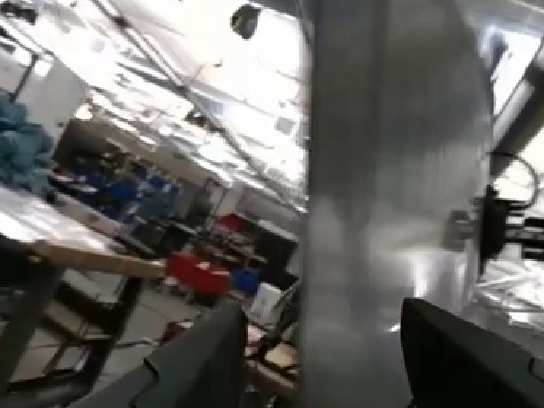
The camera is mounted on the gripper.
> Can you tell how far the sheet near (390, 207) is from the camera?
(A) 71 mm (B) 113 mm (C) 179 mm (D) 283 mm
B
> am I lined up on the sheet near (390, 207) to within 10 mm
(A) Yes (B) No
B
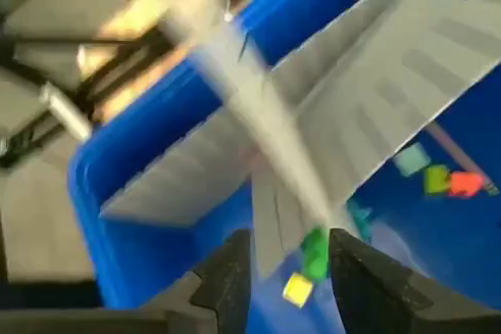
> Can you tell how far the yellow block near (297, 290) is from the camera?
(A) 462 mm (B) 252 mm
A
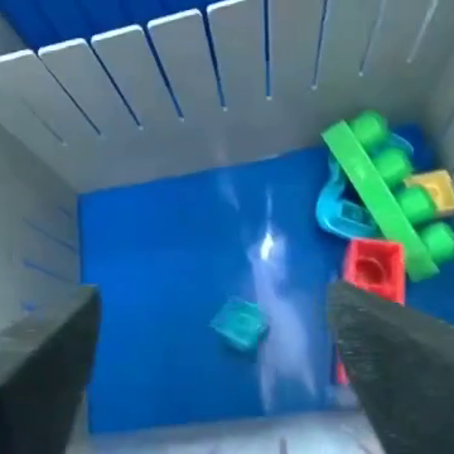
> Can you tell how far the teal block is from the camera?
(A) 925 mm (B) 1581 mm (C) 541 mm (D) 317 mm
D
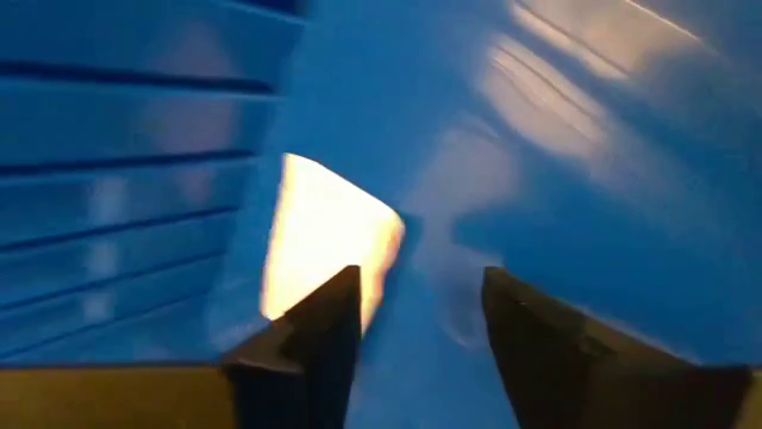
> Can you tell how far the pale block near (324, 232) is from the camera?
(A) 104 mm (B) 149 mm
B
